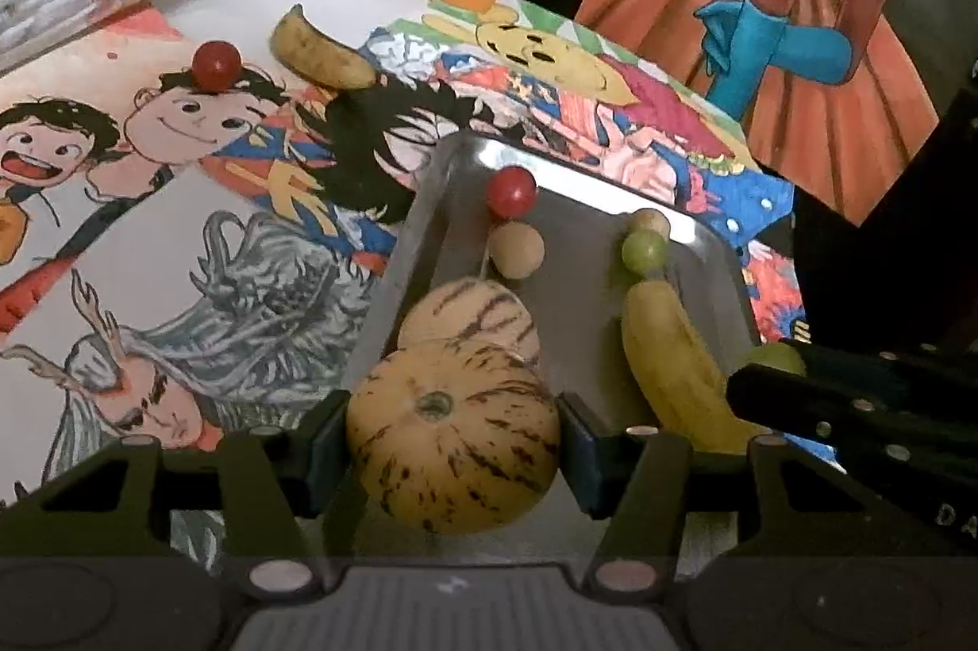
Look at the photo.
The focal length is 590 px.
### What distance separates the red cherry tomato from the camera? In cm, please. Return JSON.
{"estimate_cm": 31.0}

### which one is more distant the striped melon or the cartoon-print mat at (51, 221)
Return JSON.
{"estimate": "cartoon-print mat"}

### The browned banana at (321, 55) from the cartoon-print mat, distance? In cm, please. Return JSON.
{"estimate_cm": 20.1}

